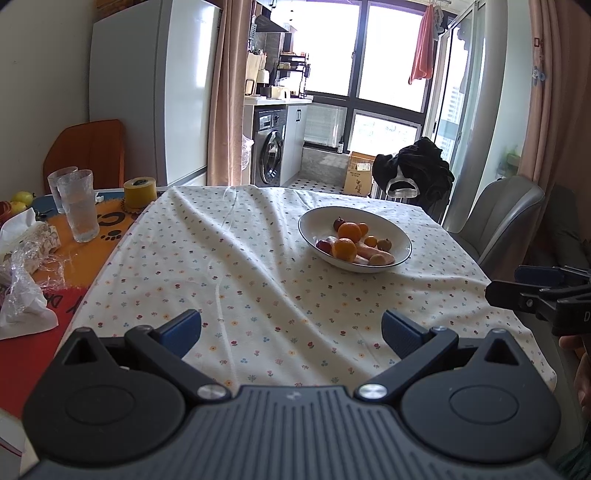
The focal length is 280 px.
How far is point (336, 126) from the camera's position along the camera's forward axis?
279.1cm

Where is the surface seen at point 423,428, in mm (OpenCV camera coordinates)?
(28, 38, 43)

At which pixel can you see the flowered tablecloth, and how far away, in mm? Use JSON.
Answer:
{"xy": [240, 259], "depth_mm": 408}

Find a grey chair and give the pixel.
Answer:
[499,218]

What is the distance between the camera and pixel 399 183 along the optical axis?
51.81 inches

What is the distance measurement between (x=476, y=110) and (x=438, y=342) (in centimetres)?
149.9

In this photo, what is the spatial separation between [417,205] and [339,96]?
6.117 feet

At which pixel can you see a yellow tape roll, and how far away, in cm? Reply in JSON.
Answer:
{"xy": [139, 192], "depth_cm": 52.8}

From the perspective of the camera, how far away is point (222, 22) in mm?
949

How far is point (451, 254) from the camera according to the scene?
51.1cm

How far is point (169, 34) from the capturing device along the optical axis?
0.72m

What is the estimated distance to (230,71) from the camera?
3.666 ft

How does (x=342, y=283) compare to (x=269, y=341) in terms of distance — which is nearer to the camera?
(x=269, y=341)

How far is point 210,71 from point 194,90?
0.16m

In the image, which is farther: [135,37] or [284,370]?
[135,37]

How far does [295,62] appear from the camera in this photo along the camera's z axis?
2417mm

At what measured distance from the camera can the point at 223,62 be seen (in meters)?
1.06

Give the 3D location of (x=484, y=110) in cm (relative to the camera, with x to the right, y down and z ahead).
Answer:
(97.2, -68.5, 101.0)

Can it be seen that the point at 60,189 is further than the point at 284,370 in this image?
Yes

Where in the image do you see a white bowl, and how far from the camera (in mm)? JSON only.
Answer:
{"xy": [392, 229], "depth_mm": 505}

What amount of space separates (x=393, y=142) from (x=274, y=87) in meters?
1.47
